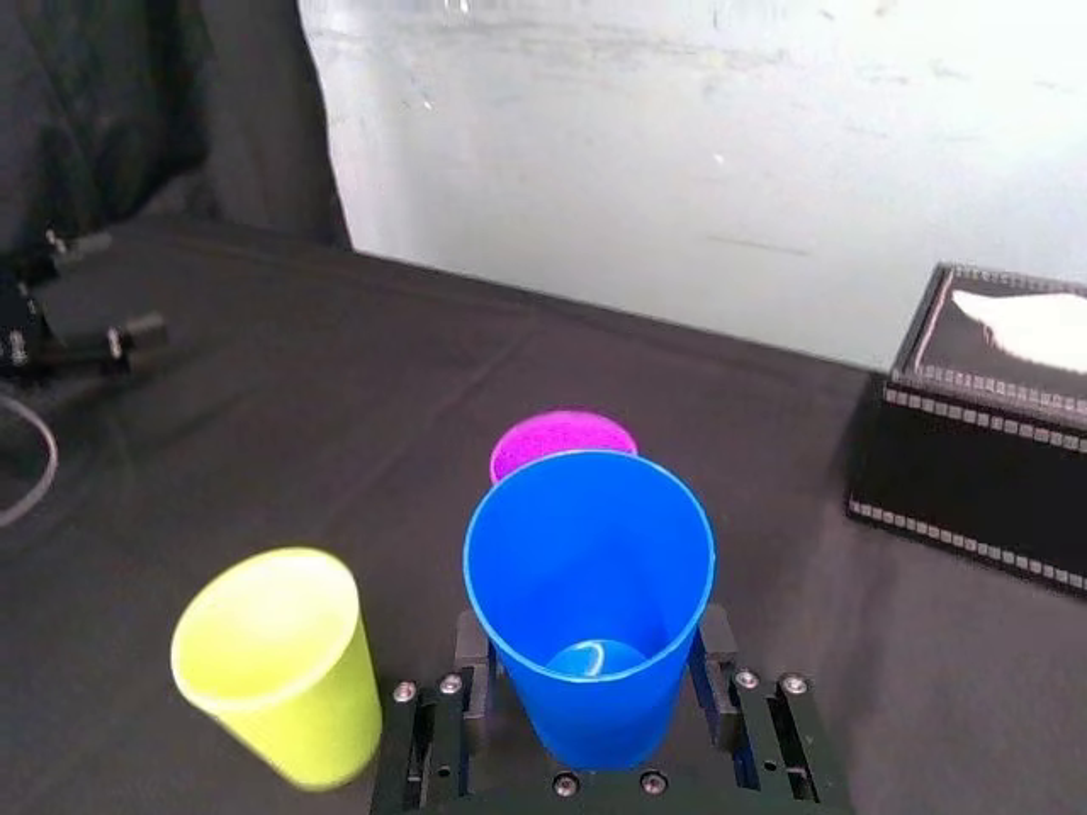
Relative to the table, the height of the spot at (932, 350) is 0.097 meters.
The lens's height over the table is 0.277 meters.
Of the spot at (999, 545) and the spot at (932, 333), the spot at (932, 333) is higher.
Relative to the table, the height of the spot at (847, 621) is 0.000 meters.
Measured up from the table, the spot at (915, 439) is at 0.066 meters.
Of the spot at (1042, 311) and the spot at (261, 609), the spot at (1042, 311) is higher.
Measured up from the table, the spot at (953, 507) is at 0.032 meters.
